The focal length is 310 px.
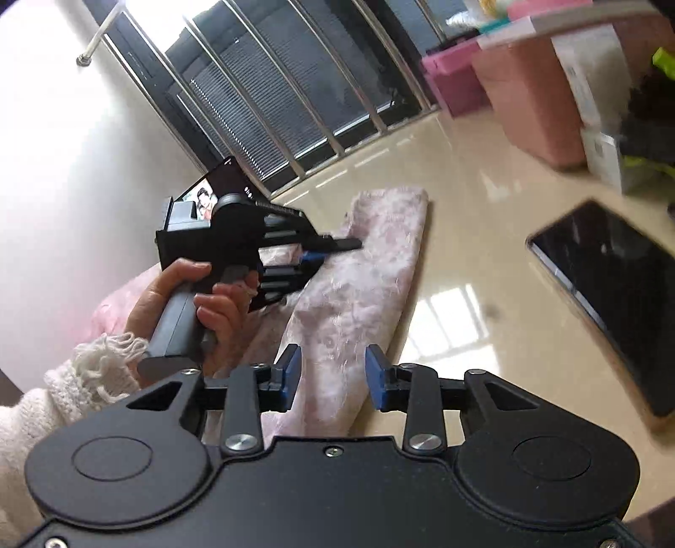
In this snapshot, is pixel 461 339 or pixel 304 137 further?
pixel 304 137

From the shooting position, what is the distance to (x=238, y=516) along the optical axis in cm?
3.7

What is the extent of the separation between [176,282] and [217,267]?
44mm

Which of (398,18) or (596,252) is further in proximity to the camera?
(398,18)

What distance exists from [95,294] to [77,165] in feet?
1.270

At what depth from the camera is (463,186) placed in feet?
1.095

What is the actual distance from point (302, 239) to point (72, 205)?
757 millimetres

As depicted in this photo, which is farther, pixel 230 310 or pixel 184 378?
pixel 230 310

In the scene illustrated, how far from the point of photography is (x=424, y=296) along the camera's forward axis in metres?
0.239

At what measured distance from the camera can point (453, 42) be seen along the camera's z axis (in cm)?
42.8

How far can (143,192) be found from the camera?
0.830 m

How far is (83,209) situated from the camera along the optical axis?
2.104 feet

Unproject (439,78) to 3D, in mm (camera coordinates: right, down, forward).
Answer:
(217, -392, 519)

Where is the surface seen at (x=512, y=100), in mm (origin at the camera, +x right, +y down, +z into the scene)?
(175, -168, 234)

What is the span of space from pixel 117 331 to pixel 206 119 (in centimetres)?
70.7

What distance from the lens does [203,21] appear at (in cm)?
62.7

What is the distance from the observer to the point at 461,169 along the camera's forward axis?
1.209 feet
